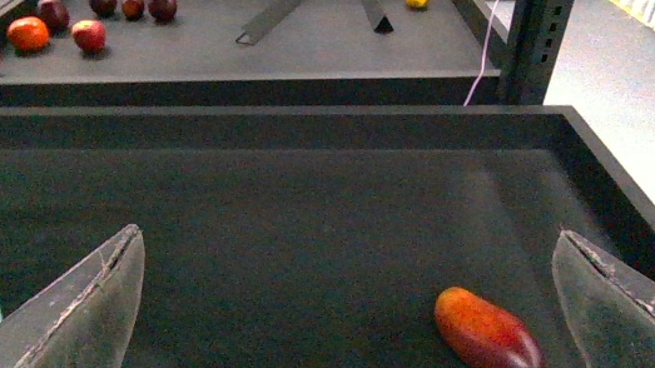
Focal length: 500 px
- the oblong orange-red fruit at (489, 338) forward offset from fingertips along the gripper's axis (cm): 23.8
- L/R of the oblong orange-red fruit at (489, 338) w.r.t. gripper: right
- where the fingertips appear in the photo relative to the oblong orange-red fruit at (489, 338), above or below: above
